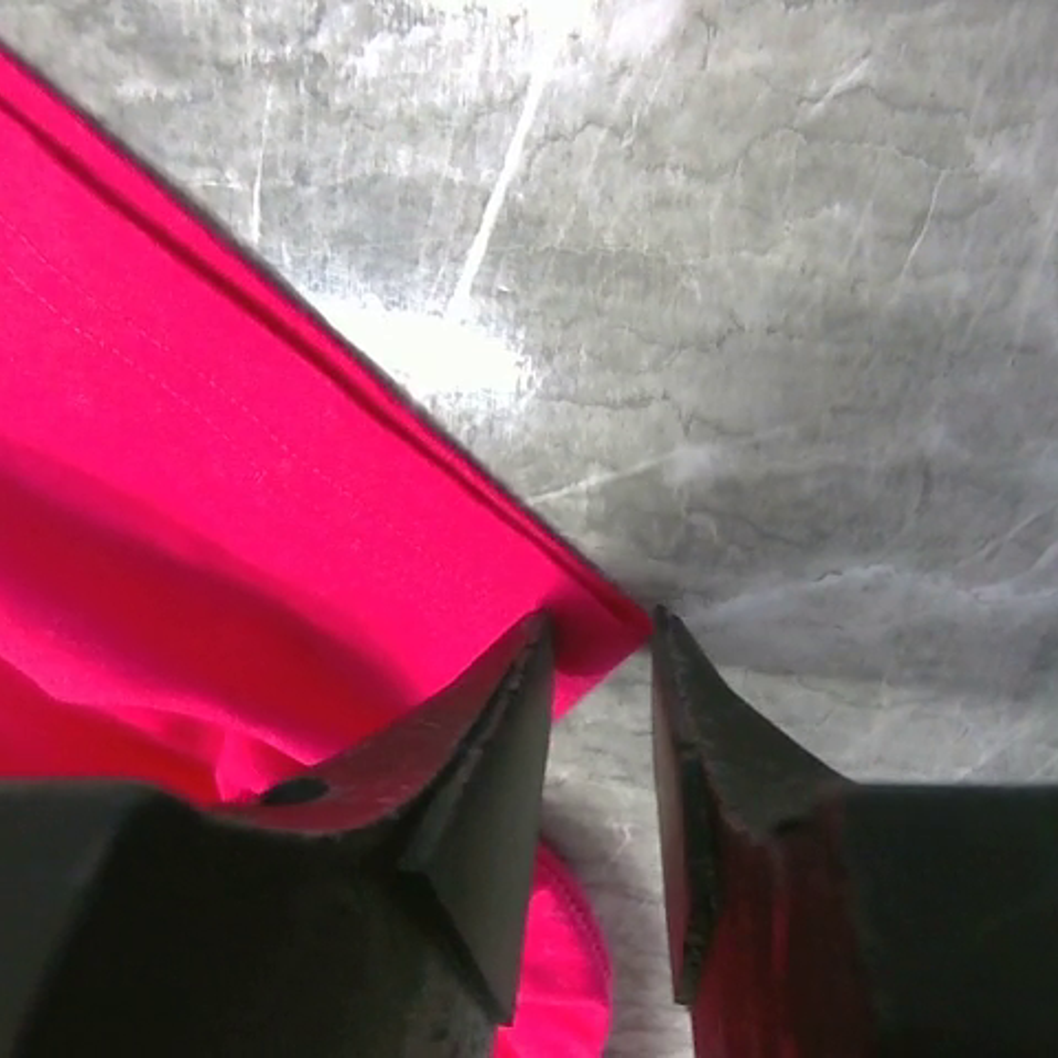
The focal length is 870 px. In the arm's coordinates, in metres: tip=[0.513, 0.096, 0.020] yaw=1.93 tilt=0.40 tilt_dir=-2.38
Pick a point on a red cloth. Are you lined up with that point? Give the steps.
Red cloth: at (199, 552)
Going straight down, the gripper lands at: (600, 627)
Gap right in the picture ≈ -0.072 m
Gap up in the picture ≈ 0.009 m
Picture right, in the arm's axes = (cos(yaw), sin(yaw)) = (cos(1.93), sin(1.93)) = (-0.352, 0.936)
Picture up, in the arm's axes = (-sin(yaw), cos(yaw)) = (-0.936, -0.352)
Move = gap right * picture right + gap up * picture up = -0.072 * (-0.352, 0.936) + 0.009 * (-0.936, -0.352) = (0.017, -0.071) m
Target = tip + move = (0.513, 0.096) + (0.017, -0.071) = (0.530, 0.025) m
Distance to move = sqrt(0.017^2 + (-0.071)^2) = 0.073 m
Lined up (within 0.02 m)? 0.073 >= 0.02, so no
